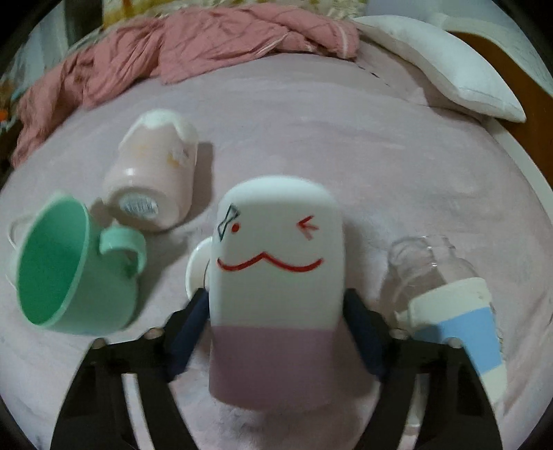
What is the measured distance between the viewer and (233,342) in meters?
0.076

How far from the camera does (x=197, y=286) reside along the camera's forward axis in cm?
14.3

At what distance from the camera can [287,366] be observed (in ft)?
0.232

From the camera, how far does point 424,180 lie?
0.213m

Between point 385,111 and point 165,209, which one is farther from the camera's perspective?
point 385,111

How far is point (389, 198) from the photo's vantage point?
0.634 ft

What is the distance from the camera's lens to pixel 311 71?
416mm

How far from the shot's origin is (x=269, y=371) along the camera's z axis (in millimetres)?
70

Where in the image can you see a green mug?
[65, 266]

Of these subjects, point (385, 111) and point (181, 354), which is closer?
point (181, 354)

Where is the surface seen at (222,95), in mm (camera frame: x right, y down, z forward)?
(-102, -260, 330)

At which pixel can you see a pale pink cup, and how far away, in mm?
(155, 179), 126 mm

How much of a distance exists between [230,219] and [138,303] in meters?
0.116

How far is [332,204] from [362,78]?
573 millimetres

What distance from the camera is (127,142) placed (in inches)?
5.05

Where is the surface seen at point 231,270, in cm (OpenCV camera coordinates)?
(-1.9, 1.5, 8.6)

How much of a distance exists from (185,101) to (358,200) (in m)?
0.372

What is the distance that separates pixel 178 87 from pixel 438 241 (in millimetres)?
598
